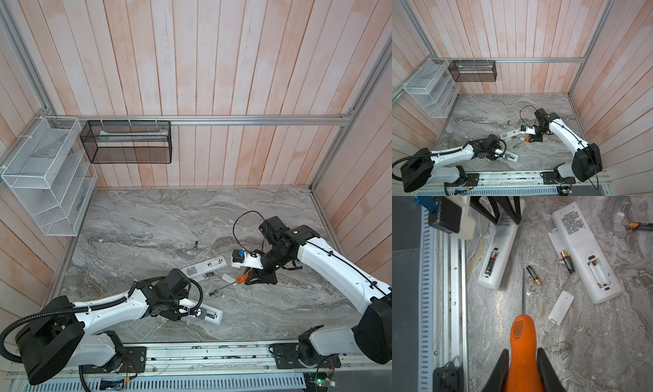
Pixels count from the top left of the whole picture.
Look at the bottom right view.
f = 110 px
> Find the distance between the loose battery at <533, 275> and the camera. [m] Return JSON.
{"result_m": 0.219}
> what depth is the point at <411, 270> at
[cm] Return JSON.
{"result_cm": 28.1}
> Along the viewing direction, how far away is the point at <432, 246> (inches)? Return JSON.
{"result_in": 10.8}
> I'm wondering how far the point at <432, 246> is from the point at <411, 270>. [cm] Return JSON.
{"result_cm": 8.3}
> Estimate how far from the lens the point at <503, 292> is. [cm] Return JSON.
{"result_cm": 23.7}
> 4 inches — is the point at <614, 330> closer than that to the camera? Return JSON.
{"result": false}
